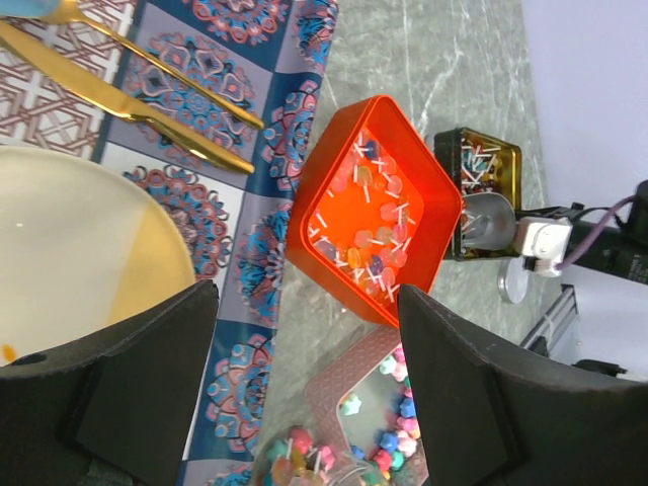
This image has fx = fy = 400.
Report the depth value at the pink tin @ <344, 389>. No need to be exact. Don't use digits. Three hundred seventy-eight millimetres
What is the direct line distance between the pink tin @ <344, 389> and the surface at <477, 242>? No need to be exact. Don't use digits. Two hundred eighty-six millimetres
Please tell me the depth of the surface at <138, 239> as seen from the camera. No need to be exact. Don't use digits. Two hundred ninety millimetres
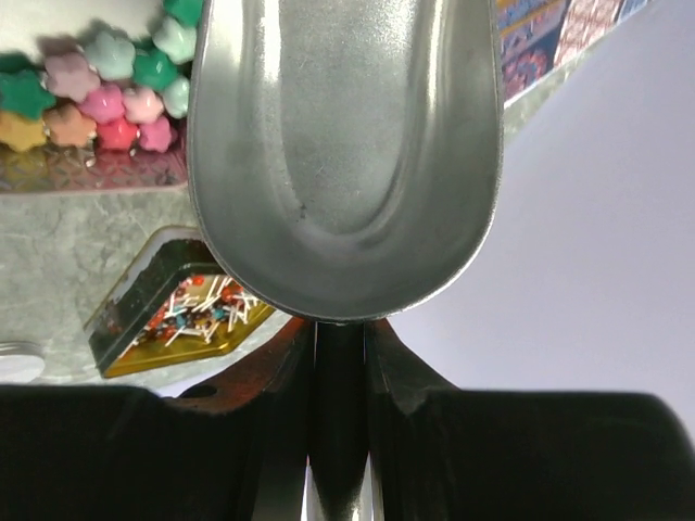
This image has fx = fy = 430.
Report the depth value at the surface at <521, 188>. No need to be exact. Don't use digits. Six hundred forty-four millimetres
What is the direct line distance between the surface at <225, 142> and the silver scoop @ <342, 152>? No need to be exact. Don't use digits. Thirty-four millimetres
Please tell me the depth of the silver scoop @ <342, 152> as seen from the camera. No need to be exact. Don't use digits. One hundred twenty-seven millimetres
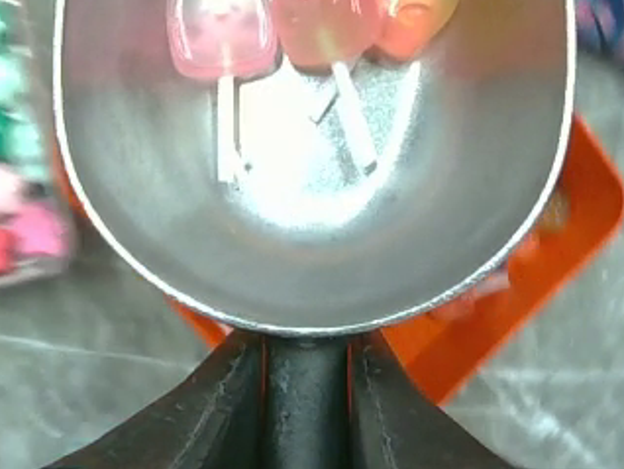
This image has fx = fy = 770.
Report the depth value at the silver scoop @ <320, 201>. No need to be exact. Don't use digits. One hundred thirty-four millimetres
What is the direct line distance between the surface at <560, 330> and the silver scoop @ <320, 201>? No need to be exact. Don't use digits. Three hundred four millimetres
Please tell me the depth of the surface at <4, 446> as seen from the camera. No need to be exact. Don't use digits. Three hundred thirty-four millimetres
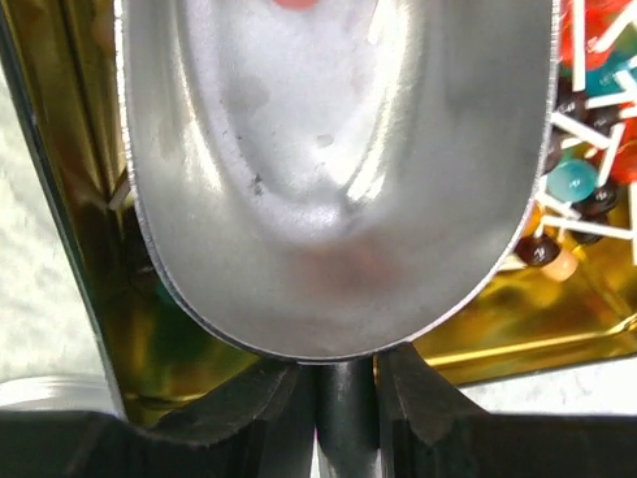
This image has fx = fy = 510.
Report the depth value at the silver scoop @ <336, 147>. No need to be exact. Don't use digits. One hundred twenty-three millimetres
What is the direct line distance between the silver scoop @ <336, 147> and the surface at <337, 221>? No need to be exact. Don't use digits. Eighteen millimetres
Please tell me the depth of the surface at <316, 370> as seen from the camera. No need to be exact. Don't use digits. One hundred twelve millimetres
